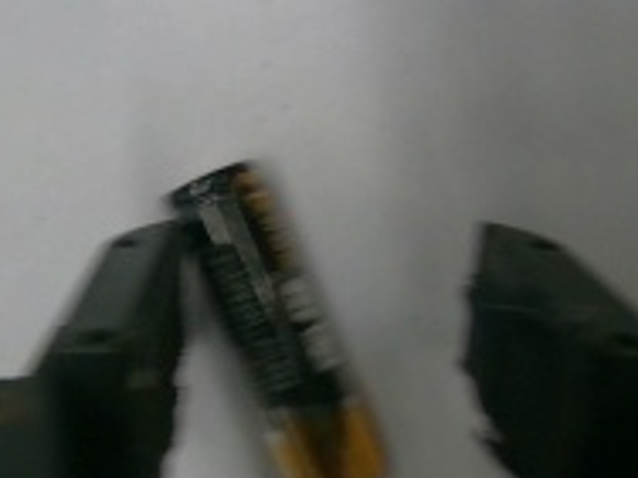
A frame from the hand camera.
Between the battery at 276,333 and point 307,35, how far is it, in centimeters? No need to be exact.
5 centimeters
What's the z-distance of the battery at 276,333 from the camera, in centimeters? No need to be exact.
10 centimeters
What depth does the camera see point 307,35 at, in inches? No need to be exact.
5 inches
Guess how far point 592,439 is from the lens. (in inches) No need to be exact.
3 inches
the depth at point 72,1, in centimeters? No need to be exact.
11 centimeters
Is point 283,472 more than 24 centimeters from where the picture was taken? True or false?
False
